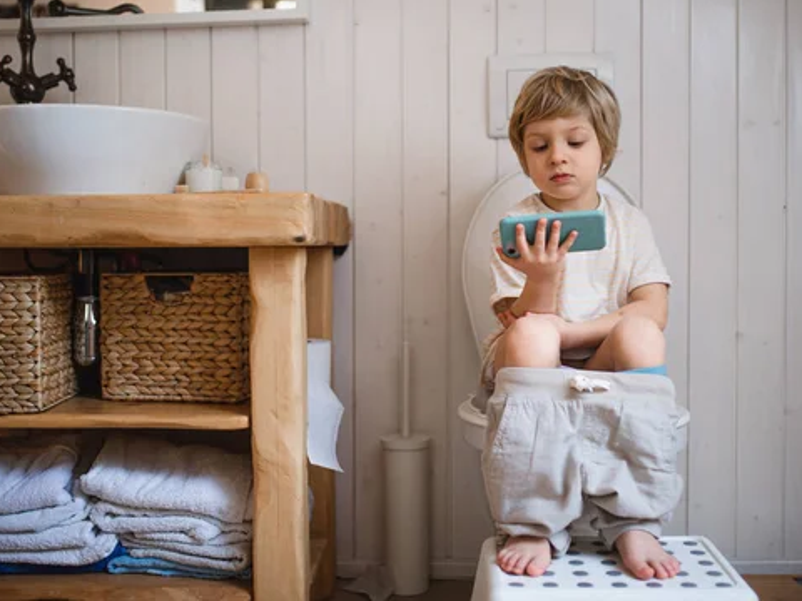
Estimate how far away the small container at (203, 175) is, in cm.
150.0
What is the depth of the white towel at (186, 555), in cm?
131.9
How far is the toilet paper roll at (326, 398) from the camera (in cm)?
144.5
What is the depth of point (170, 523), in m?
1.325
